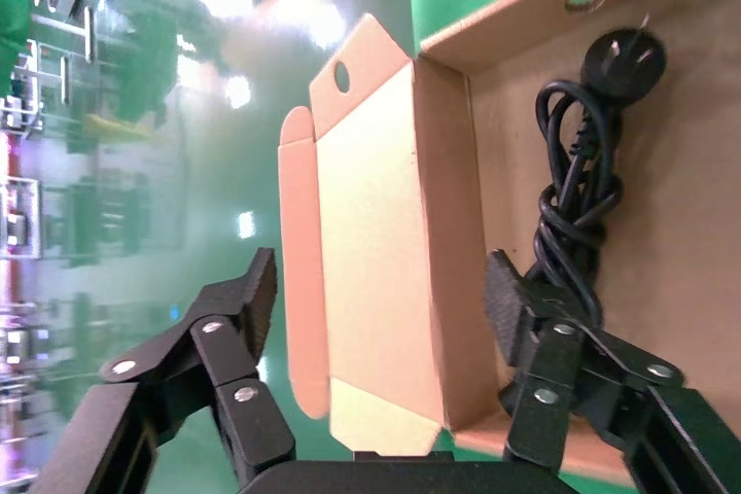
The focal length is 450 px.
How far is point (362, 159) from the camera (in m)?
0.366
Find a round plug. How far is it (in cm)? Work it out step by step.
Pixel: (624, 62)
Opposite edges: (594, 42), (655, 85)
Size in pixels = sqrt((655 - 594)^2 + (85 - 42)^2) = 75 px
Physical size ≈ 3.7 cm
Depth = focal length * physical size / size in pixels = 450 * 3.7 / 75 = 22.2 cm
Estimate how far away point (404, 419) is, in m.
0.304
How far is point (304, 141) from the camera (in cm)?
43.9
